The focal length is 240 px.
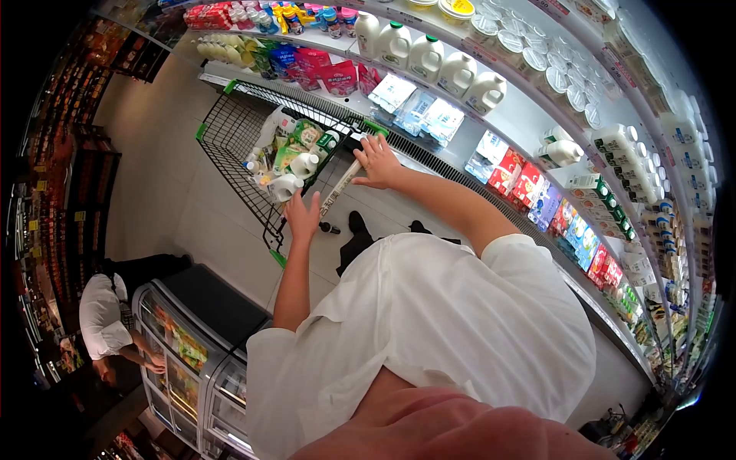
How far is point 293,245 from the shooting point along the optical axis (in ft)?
2.102

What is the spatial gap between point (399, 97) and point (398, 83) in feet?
0.220

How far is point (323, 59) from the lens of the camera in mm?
961

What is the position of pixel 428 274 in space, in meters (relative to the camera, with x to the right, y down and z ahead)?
(0.086, 0.050, 0.336)

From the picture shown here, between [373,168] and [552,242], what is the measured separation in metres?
1.266

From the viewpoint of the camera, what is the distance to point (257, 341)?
38.4 centimetres

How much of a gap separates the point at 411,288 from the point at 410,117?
0.924 meters

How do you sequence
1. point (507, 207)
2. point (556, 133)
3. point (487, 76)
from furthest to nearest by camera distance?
point (507, 207) → point (556, 133) → point (487, 76)

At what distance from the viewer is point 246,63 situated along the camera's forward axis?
1.018 meters

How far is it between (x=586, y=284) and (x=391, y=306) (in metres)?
1.766

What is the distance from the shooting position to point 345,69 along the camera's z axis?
2.959ft

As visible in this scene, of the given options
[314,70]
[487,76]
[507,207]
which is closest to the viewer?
[487,76]

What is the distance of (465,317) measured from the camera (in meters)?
0.227

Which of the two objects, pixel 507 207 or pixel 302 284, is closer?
pixel 302 284

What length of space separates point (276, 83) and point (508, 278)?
1.526 m

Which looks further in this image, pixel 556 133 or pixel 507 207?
pixel 507 207

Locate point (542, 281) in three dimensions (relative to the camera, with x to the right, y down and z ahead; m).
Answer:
(0.206, 0.049, 0.225)

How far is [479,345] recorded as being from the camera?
19.5cm

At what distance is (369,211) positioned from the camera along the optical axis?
1666 millimetres

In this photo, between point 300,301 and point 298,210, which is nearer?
point 300,301

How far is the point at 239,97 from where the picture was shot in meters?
0.956

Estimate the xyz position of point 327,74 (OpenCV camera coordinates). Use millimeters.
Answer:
(-208, -809, 939)

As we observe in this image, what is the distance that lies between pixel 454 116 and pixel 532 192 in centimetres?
51.7
